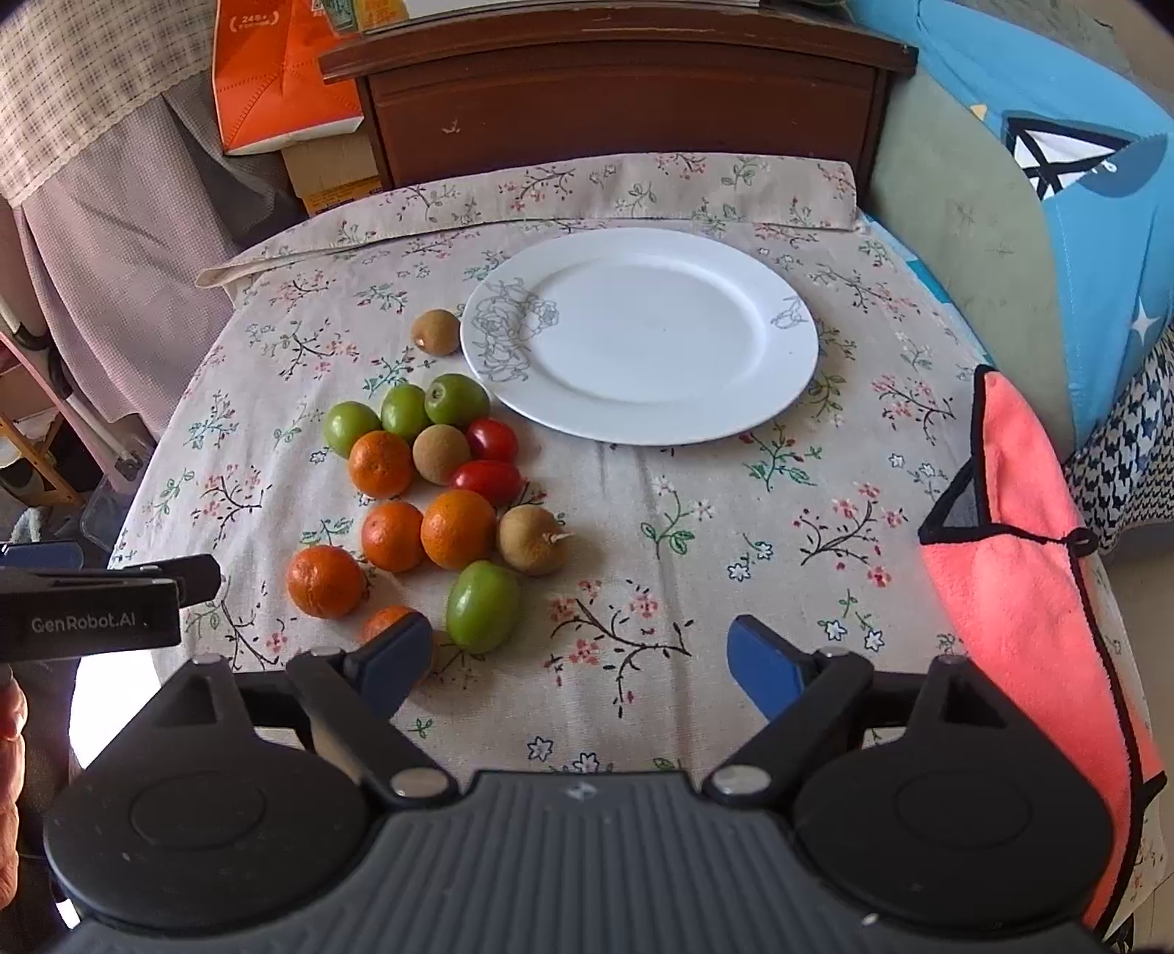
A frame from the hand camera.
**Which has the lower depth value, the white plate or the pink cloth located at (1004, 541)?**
The pink cloth.

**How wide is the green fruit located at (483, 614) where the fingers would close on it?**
2.8 centimeters.

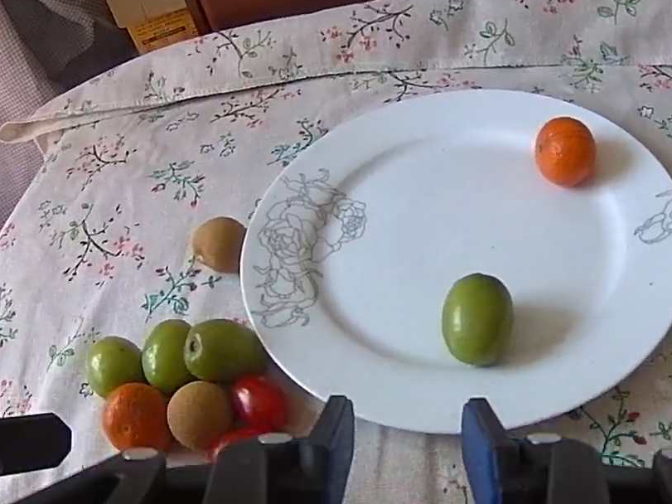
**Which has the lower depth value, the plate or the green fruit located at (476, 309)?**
The green fruit.

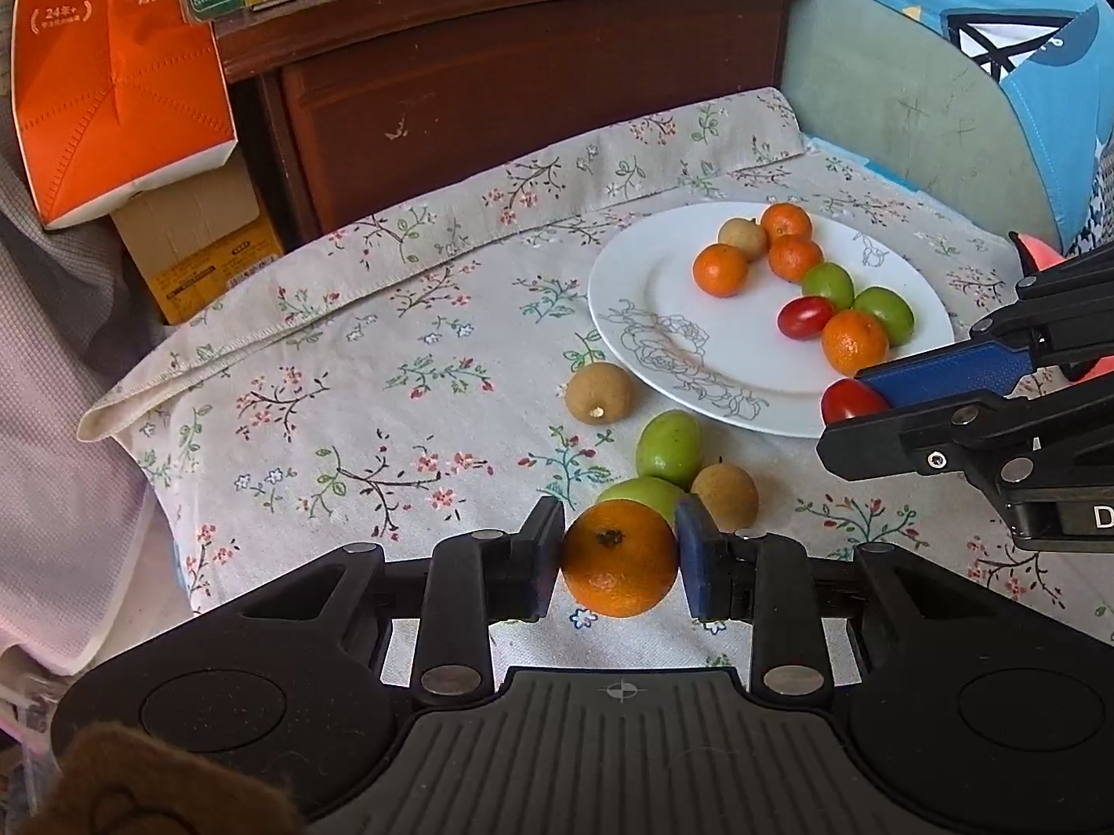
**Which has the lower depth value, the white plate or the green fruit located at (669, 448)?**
The green fruit.

